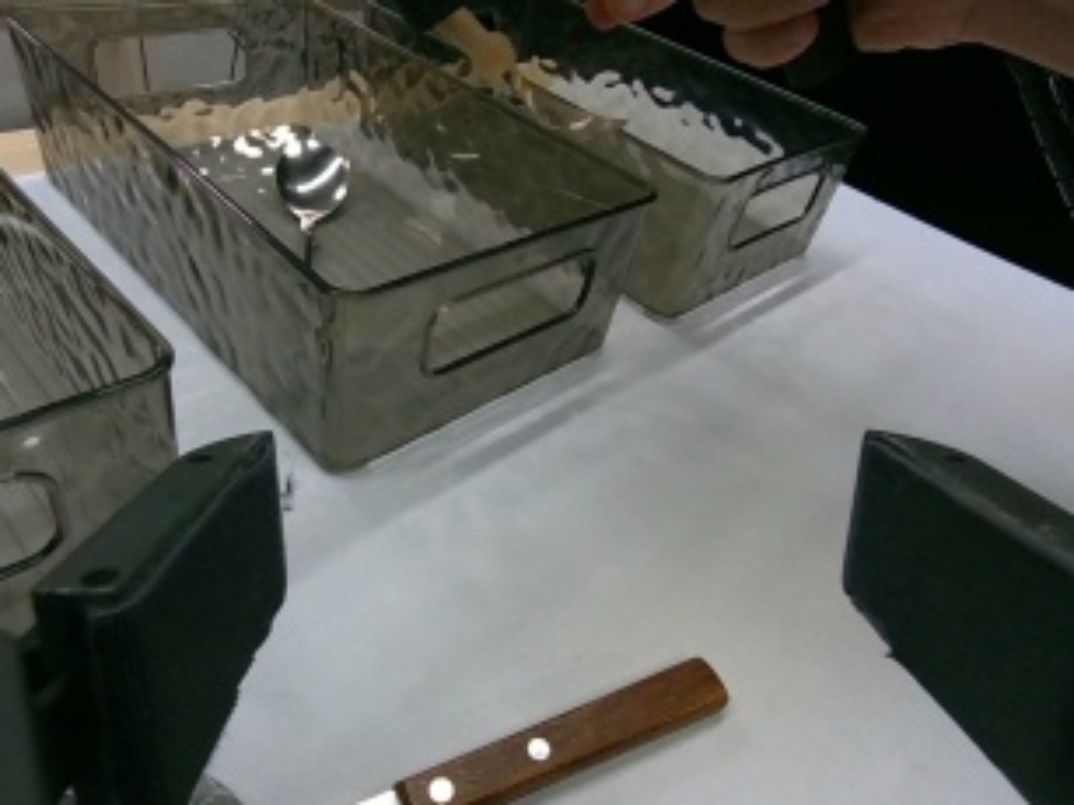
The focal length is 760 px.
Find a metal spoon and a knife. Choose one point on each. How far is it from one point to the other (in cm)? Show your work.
Metal spoon: at (313, 169), depth ≈ 37.8 cm
Knife: at (509, 768), depth ≈ 19.0 cm
Gap across the image ≈ 23.3 cm
Depth gap = 37.8 - 19.0 = 18.8 cm
Distance = sqrt(gap across the image^2 + depth gap^2) = sqrt(23.3^2 + 18.8^2) = 29.9 cm
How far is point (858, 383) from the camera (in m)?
0.365
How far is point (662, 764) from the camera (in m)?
0.207
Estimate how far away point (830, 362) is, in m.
0.375
